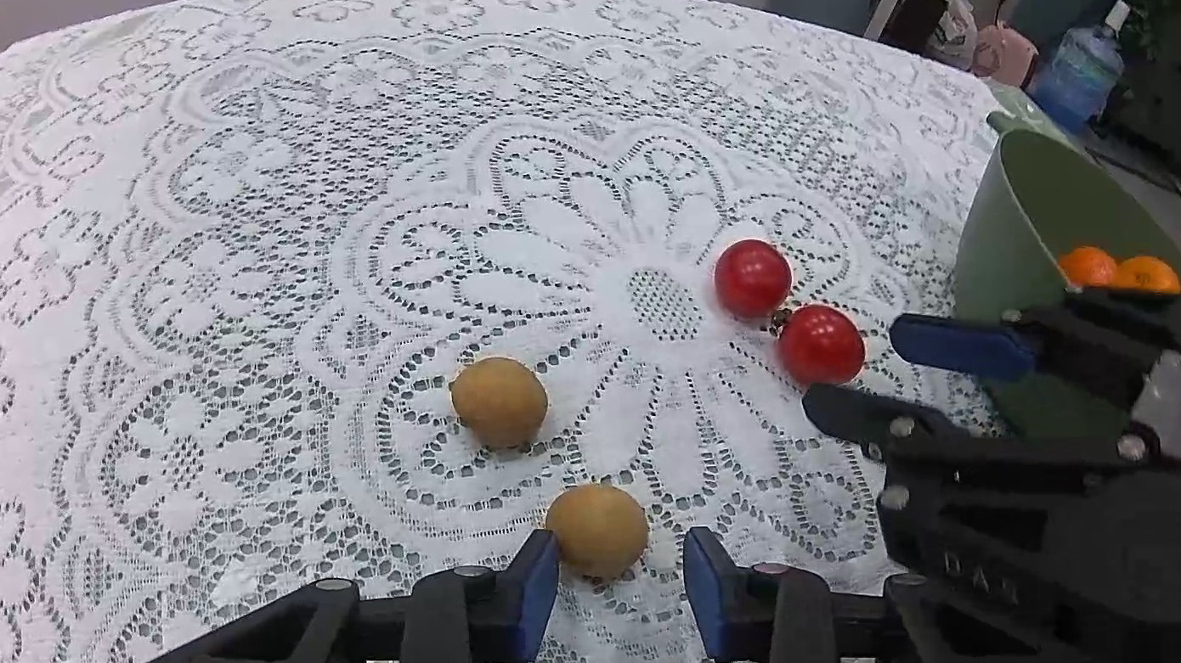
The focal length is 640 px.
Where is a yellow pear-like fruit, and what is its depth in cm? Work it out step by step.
Pixel: (498, 395)
Edges: (469, 366), (534, 436)
Span in the image = √((534 − 469)² + (436 − 366)²) = 96 px
Physical span ≈ 2.8 cm
Depth = focal length × physical span / span in the image = 640 × 2.8 / 96 = 18.7 cm
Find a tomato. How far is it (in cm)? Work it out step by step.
Pixel: (753, 279)
Edges: (723, 251), (778, 306)
Span in the image = √((778 − 723)² + (306 − 251)²) = 78 px
Physical span ≈ 2.9 cm
Depth = focal length × physical span / span in the image = 640 × 2.9 / 78 = 23.8 cm
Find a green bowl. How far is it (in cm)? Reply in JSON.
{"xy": [1041, 203], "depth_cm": 28.9}
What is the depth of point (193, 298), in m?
0.193
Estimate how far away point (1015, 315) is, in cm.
17.3
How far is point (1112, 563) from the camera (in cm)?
8.9
